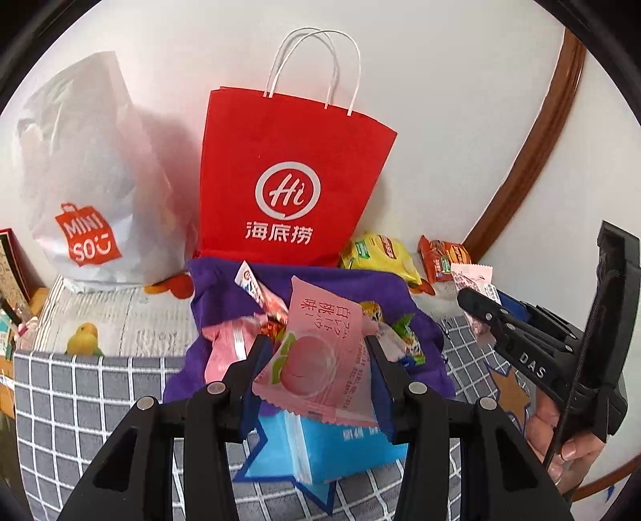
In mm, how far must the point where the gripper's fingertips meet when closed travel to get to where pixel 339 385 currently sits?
41

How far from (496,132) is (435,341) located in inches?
19.11

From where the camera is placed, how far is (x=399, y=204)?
0.493m

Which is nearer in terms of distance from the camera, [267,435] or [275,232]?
[267,435]

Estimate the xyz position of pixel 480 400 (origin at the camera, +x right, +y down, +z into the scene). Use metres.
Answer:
(0.057, 0.042, 0.063)

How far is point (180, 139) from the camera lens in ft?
0.937

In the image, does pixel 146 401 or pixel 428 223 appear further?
pixel 428 223

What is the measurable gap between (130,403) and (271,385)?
0.780 feet

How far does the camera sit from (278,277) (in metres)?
0.379

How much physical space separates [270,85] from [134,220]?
25.4cm

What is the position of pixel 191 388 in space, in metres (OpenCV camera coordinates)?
(-0.126, 0.112, 0.210)

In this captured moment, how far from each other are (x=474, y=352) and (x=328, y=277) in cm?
33.5

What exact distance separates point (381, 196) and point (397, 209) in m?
0.058

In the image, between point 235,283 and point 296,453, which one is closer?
point 296,453

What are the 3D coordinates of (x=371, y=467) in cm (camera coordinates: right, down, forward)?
(5.4, 18.2, 18.3)

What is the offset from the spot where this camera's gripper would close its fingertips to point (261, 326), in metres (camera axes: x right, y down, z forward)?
(-0.062, 0.019, 0.142)

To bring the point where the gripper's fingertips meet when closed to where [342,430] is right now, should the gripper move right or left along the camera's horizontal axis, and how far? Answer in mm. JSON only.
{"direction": "right", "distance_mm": 26}

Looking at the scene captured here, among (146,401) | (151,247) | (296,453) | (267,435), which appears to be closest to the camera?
(146,401)

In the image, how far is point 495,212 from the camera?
52.8 centimetres

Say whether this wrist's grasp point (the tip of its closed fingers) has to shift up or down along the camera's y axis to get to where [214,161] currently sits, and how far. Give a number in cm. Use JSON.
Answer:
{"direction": "up", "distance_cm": 16.9}

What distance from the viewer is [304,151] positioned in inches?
10.43

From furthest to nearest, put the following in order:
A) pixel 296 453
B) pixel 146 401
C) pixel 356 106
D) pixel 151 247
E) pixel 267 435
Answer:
pixel 356 106 > pixel 151 247 > pixel 267 435 > pixel 296 453 > pixel 146 401

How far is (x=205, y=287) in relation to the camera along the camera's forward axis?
30.1 cm

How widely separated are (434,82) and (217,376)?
0.533 meters

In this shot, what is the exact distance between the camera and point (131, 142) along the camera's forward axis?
17.6cm

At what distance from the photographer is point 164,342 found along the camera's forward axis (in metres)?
0.264

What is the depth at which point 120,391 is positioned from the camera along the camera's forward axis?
192 millimetres
